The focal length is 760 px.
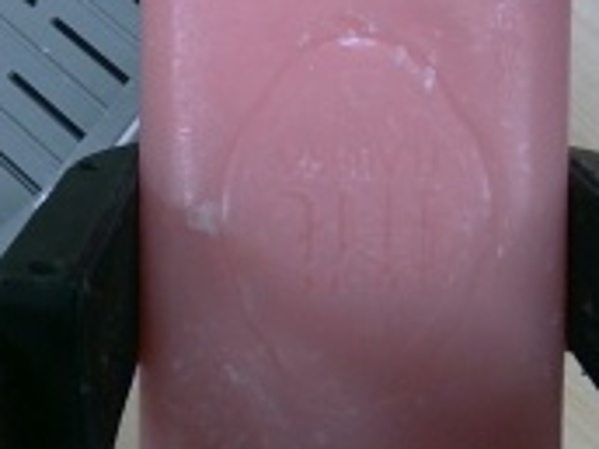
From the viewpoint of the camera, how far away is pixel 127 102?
0.158 m

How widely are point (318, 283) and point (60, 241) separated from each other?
2.9cm

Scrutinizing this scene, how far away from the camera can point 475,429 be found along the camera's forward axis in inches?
3.55

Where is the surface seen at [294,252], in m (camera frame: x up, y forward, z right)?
(-0.003, 0.086, -0.001)

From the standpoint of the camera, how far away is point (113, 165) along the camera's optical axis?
0.308 ft

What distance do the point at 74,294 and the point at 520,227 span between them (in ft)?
0.162

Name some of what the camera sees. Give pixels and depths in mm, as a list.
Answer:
- soap (353, 207): 86 mm

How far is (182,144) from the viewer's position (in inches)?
3.35

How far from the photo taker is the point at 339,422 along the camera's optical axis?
0.090 m

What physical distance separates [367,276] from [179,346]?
0.076ft

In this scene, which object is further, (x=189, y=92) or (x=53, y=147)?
(x=53, y=147)

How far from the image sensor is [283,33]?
83 mm

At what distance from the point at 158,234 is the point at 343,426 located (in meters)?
0.031

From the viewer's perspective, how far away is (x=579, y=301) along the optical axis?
0.299 feet

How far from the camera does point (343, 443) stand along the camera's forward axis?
90 millimetres

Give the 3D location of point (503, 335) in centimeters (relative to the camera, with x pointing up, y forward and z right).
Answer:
(-1.3, 8.9, 2.3)

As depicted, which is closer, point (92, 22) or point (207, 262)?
point (207, 262)
